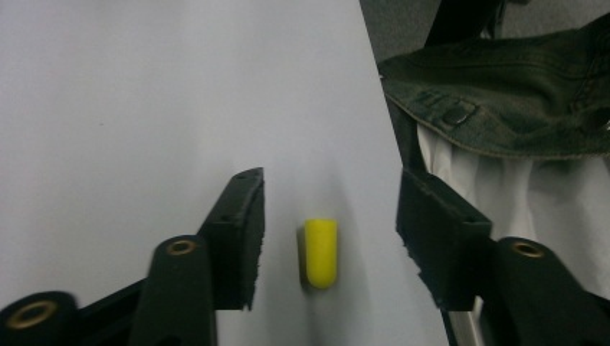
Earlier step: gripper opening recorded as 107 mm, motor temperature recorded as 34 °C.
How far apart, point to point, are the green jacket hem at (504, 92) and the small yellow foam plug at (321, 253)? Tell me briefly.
I get 272 mm.
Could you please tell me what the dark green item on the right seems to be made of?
Fabric, perhaps denim
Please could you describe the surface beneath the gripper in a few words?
A plain, pale white-grey tabletop
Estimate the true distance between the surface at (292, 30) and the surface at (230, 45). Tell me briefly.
It's about 35 mm.
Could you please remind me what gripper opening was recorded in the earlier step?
107 mm
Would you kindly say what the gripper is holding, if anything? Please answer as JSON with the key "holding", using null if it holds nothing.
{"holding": null}
